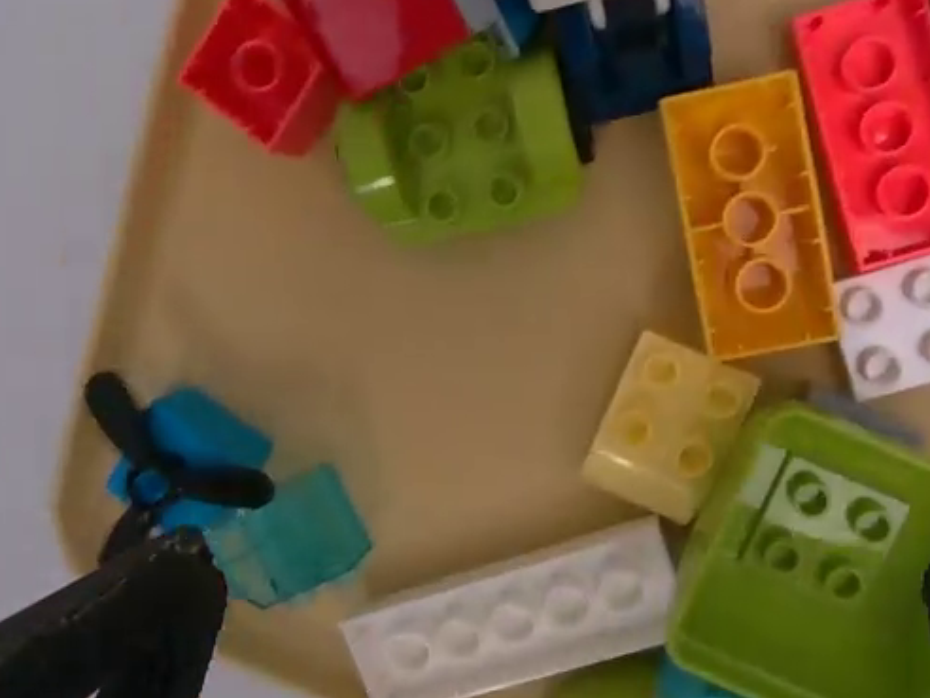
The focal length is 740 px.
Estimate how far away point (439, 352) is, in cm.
21.6
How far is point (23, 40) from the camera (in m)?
0.23
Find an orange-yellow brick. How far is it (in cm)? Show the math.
Pixel: (736, 137)
Opposite edges: (727, 86), (777, 348)
Apparent size = √((777 − 727)² + (348 − 86)²) = 267 px
Real size ≈ 6.4 cm
Distance from the camera = focal length × real size / apparent size = 740 × 6.4 / 267 = 17.7 cm
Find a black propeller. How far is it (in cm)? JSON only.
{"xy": [233, 487], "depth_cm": 20.0}
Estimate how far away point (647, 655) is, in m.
0.21
